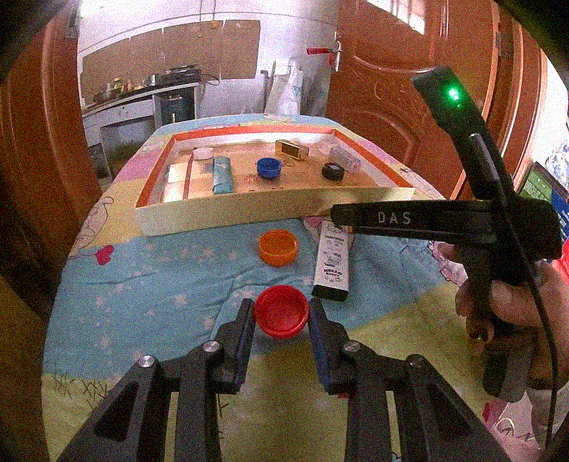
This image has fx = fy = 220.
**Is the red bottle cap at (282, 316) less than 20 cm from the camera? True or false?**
true

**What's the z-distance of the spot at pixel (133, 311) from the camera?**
12.2 cm

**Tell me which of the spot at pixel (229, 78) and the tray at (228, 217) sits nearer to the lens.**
the tray at (228, 217)

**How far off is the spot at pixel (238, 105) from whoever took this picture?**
170.0 cm

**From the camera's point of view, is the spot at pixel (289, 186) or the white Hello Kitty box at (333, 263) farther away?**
the spot at pixel (289, 186)

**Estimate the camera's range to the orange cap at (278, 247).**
17.3 cm

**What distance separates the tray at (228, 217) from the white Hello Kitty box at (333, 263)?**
9.7 cm

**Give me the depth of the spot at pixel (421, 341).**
12.4 cm

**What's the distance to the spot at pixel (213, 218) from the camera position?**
18.1 cm

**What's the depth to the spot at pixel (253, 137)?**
34.4 cm

